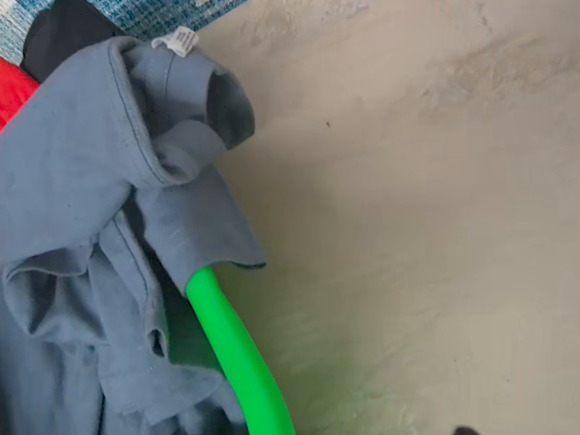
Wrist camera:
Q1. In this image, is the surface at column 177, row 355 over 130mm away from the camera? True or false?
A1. True

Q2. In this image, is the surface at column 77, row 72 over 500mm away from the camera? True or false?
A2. False

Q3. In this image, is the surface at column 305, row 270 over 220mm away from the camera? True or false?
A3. True

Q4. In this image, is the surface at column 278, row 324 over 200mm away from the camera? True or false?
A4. True

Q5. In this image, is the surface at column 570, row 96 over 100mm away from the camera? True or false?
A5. True

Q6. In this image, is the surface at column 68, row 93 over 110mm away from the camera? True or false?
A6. True

